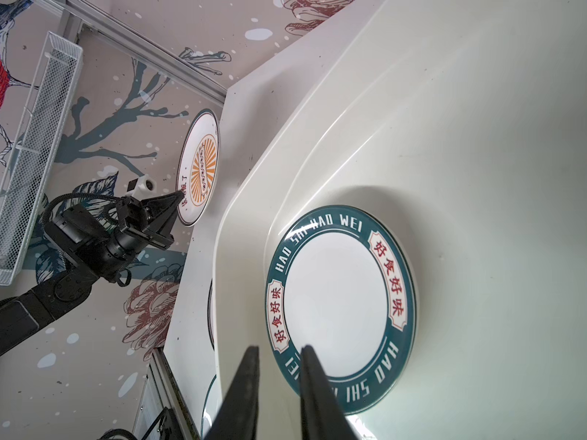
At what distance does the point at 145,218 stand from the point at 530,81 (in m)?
0.500

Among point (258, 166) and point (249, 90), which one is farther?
point (249, 90)

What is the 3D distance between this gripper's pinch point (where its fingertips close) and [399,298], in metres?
0.139

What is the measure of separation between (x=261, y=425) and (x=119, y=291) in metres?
0.572

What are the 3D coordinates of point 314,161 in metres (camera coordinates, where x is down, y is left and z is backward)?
(-0.067, -0.025, -0.303)

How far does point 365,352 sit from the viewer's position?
0.220 metres

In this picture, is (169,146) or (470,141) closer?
(470,141)

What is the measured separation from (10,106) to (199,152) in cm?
43.7

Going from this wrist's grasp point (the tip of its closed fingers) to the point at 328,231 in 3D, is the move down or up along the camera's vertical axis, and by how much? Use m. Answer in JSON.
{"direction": "up", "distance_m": 0.037}

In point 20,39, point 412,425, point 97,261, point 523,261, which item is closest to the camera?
point 523,261

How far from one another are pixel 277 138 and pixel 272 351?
9.58 inches

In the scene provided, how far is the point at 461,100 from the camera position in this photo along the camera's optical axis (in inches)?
8.90

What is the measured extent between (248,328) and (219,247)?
106 millimetres

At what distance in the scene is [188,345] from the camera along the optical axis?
53.9 centimetres

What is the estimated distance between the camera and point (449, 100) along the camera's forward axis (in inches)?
9.18

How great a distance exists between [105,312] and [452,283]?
2.507ft

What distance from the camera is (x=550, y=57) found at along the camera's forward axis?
0.613 ft

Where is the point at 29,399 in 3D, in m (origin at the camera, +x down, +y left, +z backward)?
(0.390, 0.612, -0.539)

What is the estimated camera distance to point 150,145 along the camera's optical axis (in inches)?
25.26

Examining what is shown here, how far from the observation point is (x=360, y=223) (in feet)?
0.789

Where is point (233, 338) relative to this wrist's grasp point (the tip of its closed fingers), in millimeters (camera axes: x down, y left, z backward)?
(84, 66, -201)

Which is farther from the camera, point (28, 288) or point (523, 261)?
point (28, 288)

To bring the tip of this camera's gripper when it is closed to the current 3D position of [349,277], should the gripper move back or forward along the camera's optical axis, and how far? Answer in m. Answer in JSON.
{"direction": "forward", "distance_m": 0.156}

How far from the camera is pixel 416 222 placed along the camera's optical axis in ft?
0.771

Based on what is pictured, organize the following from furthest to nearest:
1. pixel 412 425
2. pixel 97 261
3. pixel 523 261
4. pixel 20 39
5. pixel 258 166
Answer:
pixel 20 39 > pixel 97 261 > pixel 258 166 > pixel 412 425 > pixel 523 261

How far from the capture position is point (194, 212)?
16.05 inches

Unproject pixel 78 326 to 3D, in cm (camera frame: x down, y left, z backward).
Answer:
(24.9, 53.4, -58.4)
